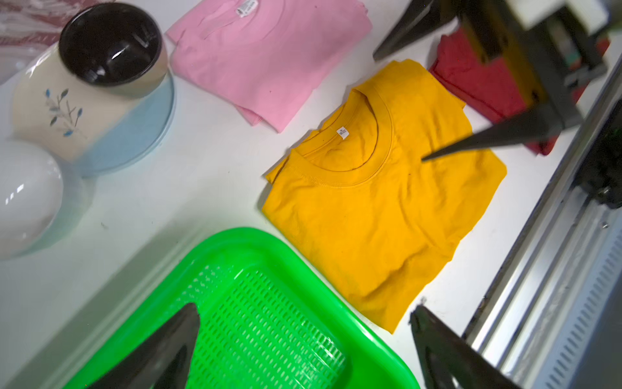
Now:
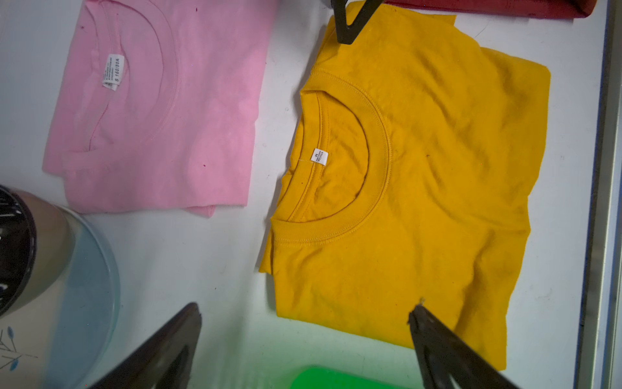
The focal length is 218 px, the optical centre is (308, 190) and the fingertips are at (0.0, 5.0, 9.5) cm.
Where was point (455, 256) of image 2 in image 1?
[396, 247]
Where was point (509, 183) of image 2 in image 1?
[452, 223]
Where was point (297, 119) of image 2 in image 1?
[341, 104]
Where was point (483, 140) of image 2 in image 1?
[448, 186]
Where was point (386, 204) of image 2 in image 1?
[369, 186]
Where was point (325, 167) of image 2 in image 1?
[343, 140]
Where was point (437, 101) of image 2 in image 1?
[431, 146]
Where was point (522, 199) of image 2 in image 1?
[456, 238]
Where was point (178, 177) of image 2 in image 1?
[250, 88]
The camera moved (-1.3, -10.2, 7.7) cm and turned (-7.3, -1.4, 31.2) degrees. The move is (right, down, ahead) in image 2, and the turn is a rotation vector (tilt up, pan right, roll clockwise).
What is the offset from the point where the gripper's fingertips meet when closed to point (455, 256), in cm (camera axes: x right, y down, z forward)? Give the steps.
Match in image 1: (396, 247)
Lens distortion: small
Without the rotation = (396, 247) rotated by (7.3, 1.4, -31.2) degrees = (411, 165)
Shift in y = 165 - 256 = -91 px
Pixels from centre = 165 - 190 = -25 px
Depth = (focal length * move down - pixels from centre * move ahead) / shift = (218 * (-10.2) - (-25) * 7.7) / (-91) = (-2223.6 - (-192.5)) / (-91) = -2031.1 / (-91) = 22.3 cm
Right of the camera ~ 15.1 cm
Down from the camera ~ 6.3 cm
Offset = (right, down, depth) - fingertips = (15.1, 6.3, 22.3) - (0.0, 5.0, 9.5) = (15.1, 1.3, 12.8) cm
Between the fingers? no
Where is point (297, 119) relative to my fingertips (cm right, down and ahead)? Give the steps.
Match in image 1: (341, 104)
Lens distortion: small
Without the rotation = (341, 104) rotated by (7.3, 1.4, -31.2) degrees = (288, 65)
Shift in y = 65 - 119 = -54 px
Pixels from centre = 65 - 190 = -125 px
Depth = (focal length * move down - pixels from centre * move ahead) / shift = (218 * (-10.2) - (-125) * 7.7) / (-54) = (-2223.6 - (-962.5)) / (-54) = -1261.1 / (-54) = 23.4 cm
Right of the camera ~ -1.1 cm
Down from the camera ~ -7.1 cm
Offset = (right, down, depth) - fingertips = (-1.1, -7.1, 23.4) - (0.0, 5.0, 9.5) = (-1.1, -12.1, 13.9) cm
Between the fingers? no
